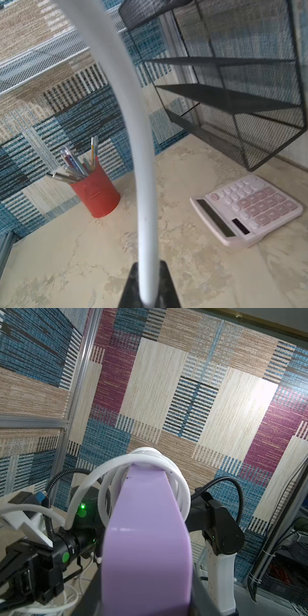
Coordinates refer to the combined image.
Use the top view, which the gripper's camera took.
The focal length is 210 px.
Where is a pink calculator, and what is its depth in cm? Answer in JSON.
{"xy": [247, 211], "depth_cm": 35.4}
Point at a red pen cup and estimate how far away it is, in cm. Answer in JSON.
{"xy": [96, 196], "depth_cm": 52.7}
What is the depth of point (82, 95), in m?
0.63
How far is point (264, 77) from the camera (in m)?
0.39
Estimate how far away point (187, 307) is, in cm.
30.2
